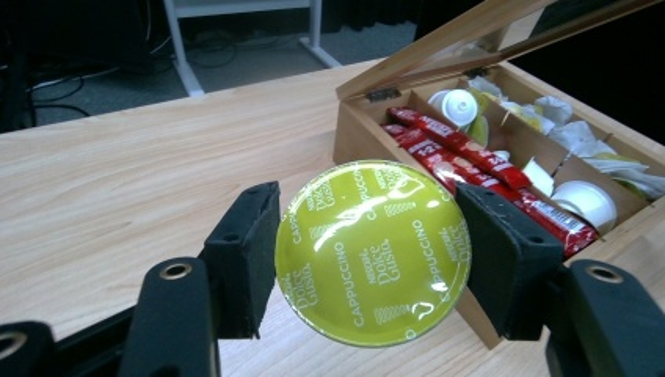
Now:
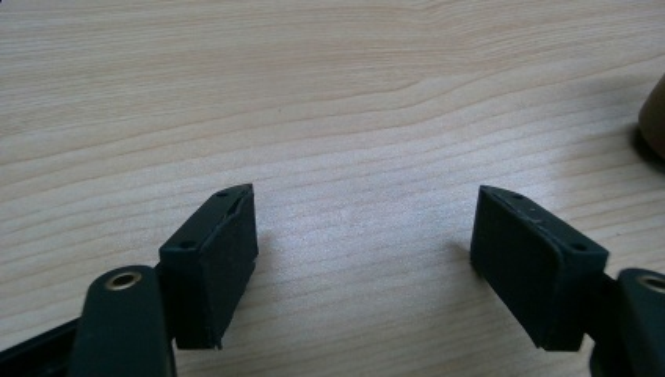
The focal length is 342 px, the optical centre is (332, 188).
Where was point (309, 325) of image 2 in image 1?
out of view
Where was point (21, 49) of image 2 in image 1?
out of view
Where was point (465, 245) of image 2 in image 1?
out of view
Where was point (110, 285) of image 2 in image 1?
on the gripper
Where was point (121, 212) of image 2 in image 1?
out of view
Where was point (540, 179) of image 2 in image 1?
out of view
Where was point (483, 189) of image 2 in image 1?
on the gripper
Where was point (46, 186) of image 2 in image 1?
out of view
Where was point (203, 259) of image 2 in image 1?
on the gripper
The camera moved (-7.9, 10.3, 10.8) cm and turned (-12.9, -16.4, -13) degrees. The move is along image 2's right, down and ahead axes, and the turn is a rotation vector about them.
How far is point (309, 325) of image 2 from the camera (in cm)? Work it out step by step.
In image 1: out of view, so can't triangulate
Depth by eye ≈ 9.7 cm
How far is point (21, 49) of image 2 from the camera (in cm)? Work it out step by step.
In image 1: out of view, so can't triangulate
Depth by eye ≈ 15.4 cm
